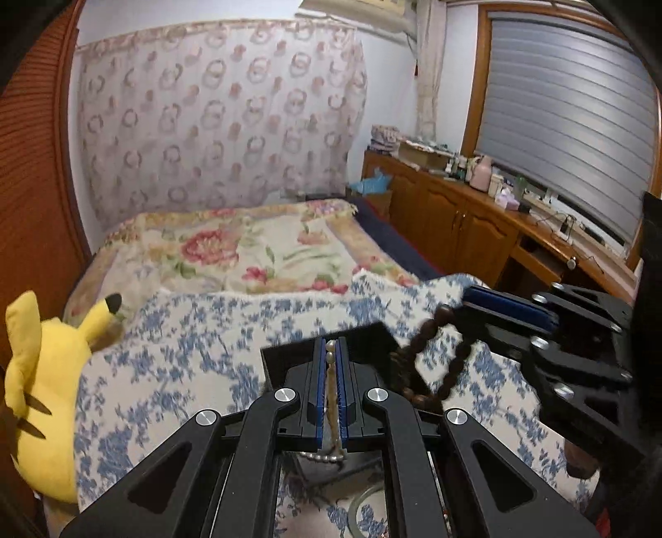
Measured from the camera, the surface at [459, 205] is 1.3 meters away.
Measured from the camera, the surface at [313, 138] is 1.8 meters away.
Measured from the camera, the surface at [300, 381] is 0.1 meters away.
